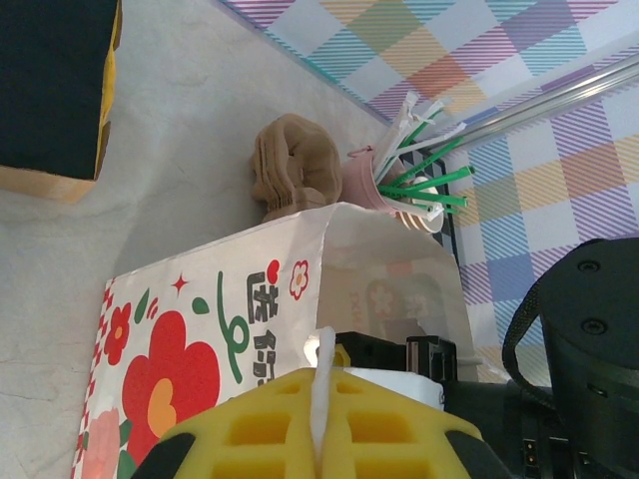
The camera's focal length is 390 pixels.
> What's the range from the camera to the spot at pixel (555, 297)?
13.1 centimetres.
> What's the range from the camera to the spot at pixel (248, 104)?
52.9 centimetres.
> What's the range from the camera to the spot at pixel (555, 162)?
78.2 centimetres.
